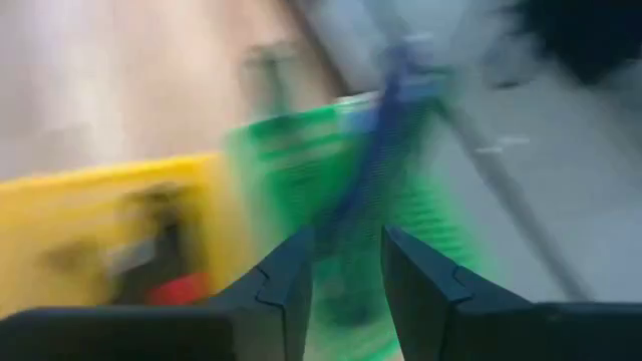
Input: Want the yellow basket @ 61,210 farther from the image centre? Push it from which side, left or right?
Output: Right.
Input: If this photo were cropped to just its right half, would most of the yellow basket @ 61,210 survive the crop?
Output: No.
